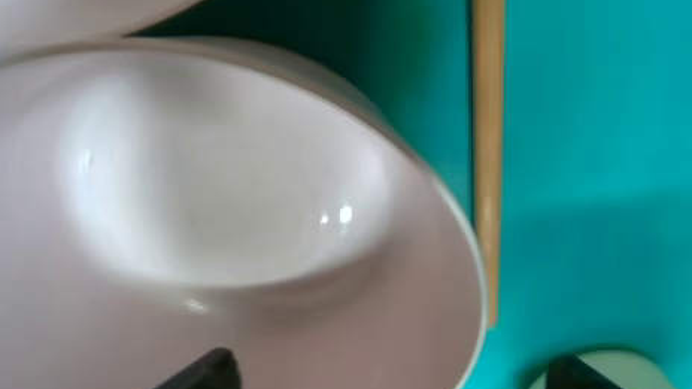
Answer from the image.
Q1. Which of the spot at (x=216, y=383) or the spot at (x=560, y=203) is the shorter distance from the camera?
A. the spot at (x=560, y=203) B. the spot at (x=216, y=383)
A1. B

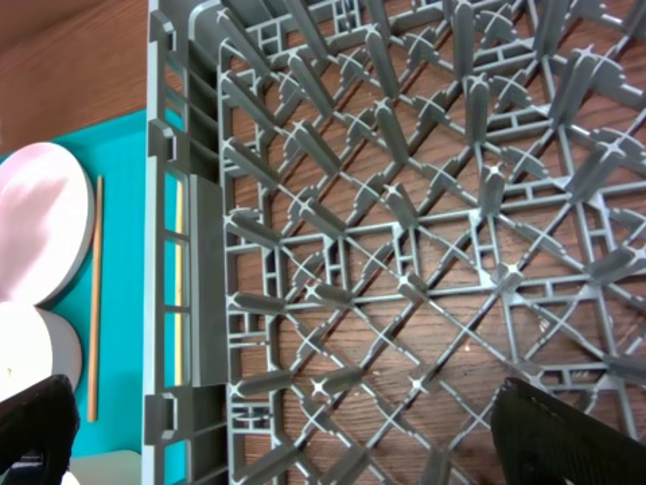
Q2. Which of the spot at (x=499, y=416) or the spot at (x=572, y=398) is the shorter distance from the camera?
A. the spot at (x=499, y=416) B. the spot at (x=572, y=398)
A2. A

